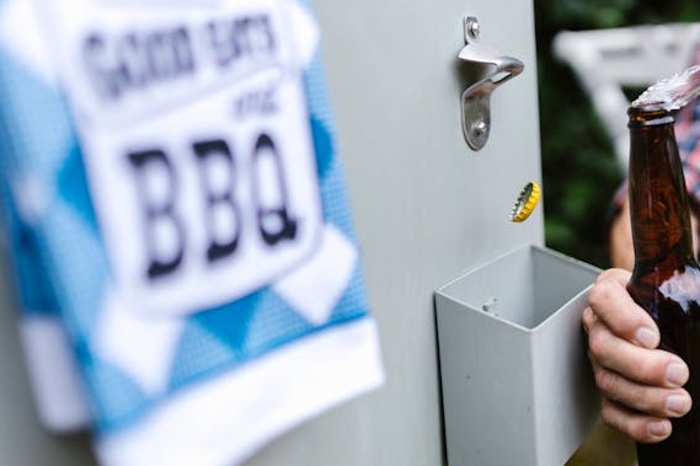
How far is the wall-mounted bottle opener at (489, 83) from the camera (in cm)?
58.7
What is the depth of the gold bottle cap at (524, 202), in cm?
63.4
